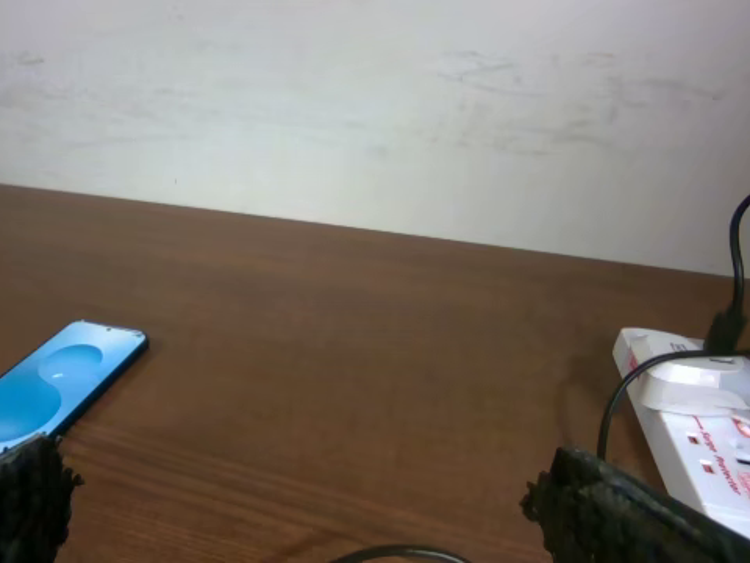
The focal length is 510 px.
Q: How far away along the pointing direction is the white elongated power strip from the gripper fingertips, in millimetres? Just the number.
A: 137
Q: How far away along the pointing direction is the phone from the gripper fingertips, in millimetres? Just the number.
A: 197
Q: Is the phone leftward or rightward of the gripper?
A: left
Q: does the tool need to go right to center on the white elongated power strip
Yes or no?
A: Yes
